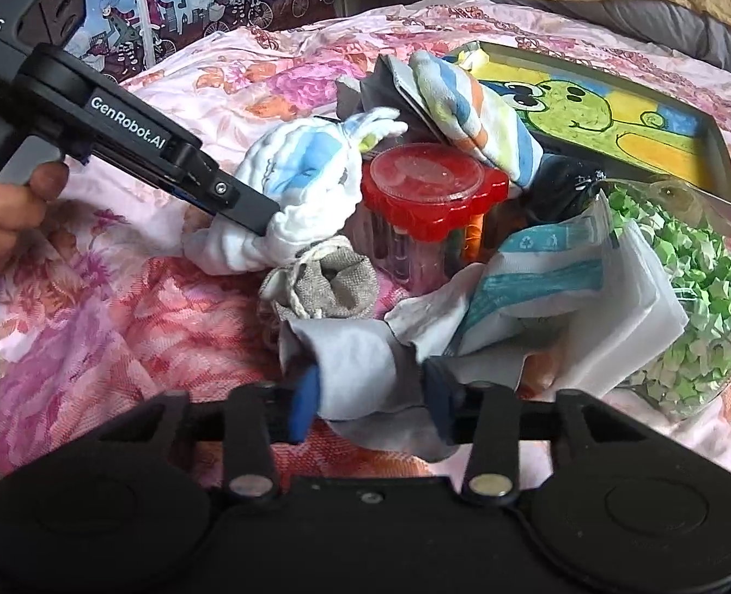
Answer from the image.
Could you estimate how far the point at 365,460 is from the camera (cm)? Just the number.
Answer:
16.3
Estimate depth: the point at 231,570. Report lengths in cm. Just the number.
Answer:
4.3
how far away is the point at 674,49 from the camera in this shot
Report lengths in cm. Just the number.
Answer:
69.2
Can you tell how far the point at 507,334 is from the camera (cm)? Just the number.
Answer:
15.3
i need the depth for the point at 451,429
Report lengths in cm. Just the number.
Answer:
9.7
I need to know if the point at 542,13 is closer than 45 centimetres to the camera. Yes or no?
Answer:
no
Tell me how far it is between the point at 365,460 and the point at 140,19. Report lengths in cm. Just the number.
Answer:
111.3
